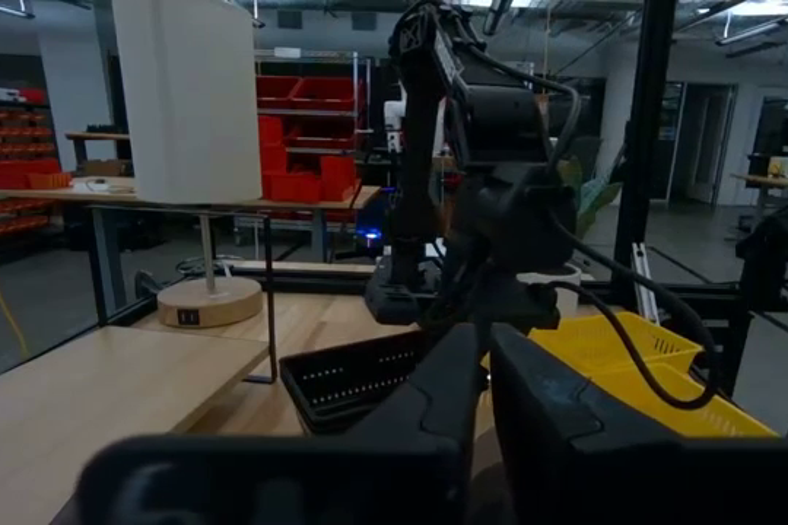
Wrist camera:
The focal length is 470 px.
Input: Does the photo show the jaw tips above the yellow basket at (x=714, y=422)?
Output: yes
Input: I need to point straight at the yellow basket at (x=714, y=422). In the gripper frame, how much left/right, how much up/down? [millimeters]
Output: right by 219 mm, down by 208 mm
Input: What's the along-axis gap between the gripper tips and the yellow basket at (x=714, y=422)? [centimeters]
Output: 23.9 cm
